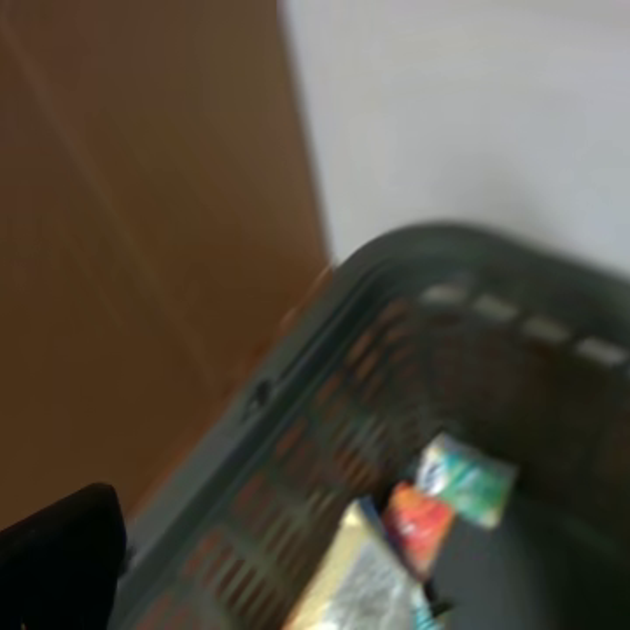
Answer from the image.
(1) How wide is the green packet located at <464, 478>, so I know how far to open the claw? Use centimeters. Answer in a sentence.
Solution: From the image, the width of the green packet located at <464, 478> is estimated at 5.2 cm.
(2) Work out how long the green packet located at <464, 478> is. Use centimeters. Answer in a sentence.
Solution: Physically, the green packet located at <464, 478> is about 7.7 cm in length.
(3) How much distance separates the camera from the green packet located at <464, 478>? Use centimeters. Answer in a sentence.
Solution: The distance from the camera to the green packet located at <464, 478> comes out to 46.7 cm.
